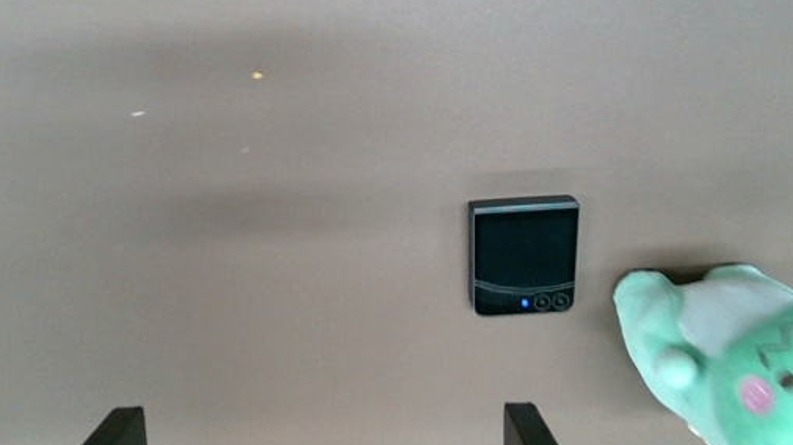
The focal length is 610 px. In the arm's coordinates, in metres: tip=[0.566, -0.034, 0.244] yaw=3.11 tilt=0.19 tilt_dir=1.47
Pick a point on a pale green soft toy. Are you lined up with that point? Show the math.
Pale green soft toy: at (754, 361)
Going straight down, the gripper lands at: (350, 169)
Error right in the image ≈ 0.205 m
Error up in the image ≈ -0.066 m
Image right, in the arm's axes = (cos(yaw), sin(yaw)) = (cos(3.11), sin(3.11)) = (-1.000, 0.032)
Image up, in the arm's axes = (-sin(yaw), cos(yaw)) = (-0.032, -1.000)
Move = error right * image right + error up * image up = 0.205 * (-1.000, 0.032) + (-0.066) * (-0.032, -1.000) = (-0.203, 0.073) m
Target = tip + move = (0.566, -0.034) + (-0.203, 0.073) = (0.363, 0.039) m
Length of the move = sqrt((-0.203)^2 + 0.073^2) = 0.216 m
Lined up (within 0.02 m)? 0.216 >= 0.02, so no
